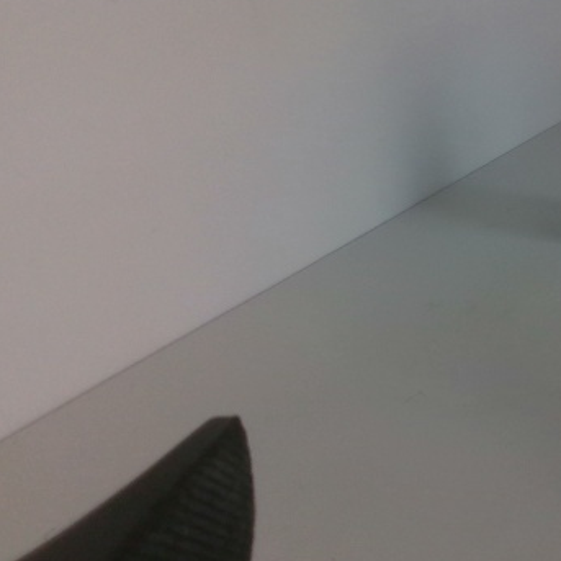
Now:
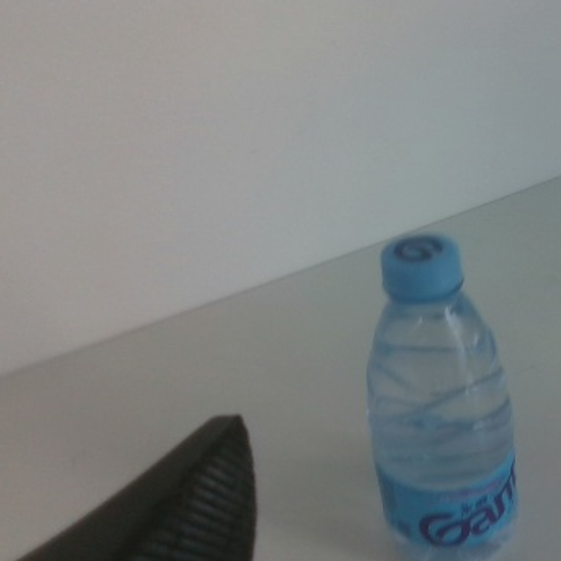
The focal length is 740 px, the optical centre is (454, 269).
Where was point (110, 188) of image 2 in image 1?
[30, 294]
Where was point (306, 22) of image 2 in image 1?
[185, 120]
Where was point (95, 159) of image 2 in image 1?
[13, 273]
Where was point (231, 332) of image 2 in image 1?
[159, 392]
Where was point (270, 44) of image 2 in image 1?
[156, 146]
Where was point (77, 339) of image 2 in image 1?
[21, 420]
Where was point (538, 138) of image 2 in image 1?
[409, 168]
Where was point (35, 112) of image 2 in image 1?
out of view
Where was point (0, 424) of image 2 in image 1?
out of view
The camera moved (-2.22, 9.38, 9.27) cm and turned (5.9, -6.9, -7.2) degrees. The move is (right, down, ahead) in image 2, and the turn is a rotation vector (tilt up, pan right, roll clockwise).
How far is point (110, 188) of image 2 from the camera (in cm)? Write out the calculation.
Same point in image 1: (30, 294)
Lens distortion: small
With the camera's turn undone = (30, 294) rotated by (-5.9, 6.9, 7.2) degrees = (135, 322)
Shift in y = 322 - 188 = 134 px
Pixels from centre = 322 - 269 = 53 px
Depth = (focal length * move down - pixels from centre * move ahead) / shift = (740 * 9.38 - 53 * 9.27) / 134 = (6941.2 - 491.31) / 134 = 6449.89 / 134 = 48.1 cm
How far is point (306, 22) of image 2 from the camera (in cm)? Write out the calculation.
Same point in image 1: (185, 120)
Lens distortion: small
With the camera's turn undone = (185, 120) rotated by (-5.9, 6.9, 7.2) degrees = (300, 176)
Shift in y = 176 - 22 = 154 px
Pixels from centre = 176 - 269 = -93 px
Depth = (focal length * move down - pixels from centre * move ahead) / shift = (740 * 9.38 - (-93) * 9.27) / 154 = (6941.2 - (-862.11)) / 154 = 7803.31 / 154 = 50.7 cm
